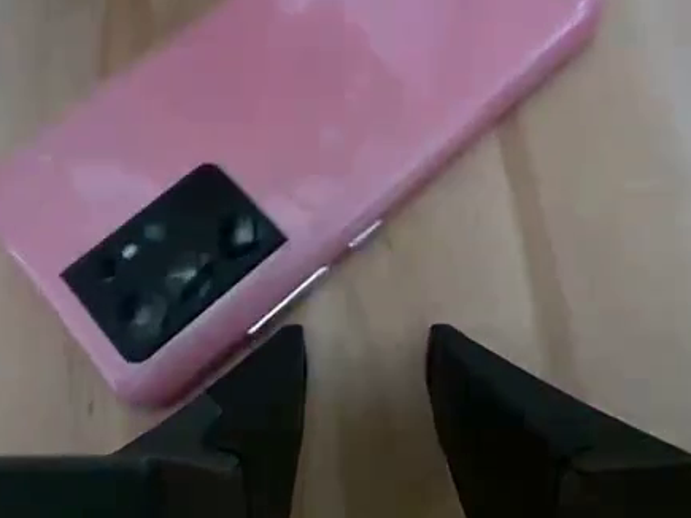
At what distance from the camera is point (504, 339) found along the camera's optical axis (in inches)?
4.09

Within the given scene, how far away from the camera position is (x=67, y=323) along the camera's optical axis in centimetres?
9.5

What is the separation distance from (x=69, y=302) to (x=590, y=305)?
0.10m

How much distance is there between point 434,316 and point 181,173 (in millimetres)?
59

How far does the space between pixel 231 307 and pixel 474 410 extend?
0.153ft

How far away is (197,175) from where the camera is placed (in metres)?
0.10

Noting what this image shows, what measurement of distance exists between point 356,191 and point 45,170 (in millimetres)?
65

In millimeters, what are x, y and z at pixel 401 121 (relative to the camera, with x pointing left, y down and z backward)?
(-11, -28, -107)

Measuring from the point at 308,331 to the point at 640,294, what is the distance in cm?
6.8

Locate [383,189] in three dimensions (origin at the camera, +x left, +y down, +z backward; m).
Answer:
(-0.007, -0.014, -0.103)

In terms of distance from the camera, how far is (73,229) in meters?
0.10

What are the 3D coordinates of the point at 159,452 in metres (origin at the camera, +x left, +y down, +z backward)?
(0.021, 0.022, -0.057)

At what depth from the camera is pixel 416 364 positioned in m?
0.10

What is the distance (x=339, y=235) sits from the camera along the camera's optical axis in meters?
0.10

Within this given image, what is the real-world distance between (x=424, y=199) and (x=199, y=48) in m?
0.06

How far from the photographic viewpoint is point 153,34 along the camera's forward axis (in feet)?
0.42

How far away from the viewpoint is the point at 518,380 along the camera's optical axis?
8.0cm

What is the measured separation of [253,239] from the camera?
0.10 m
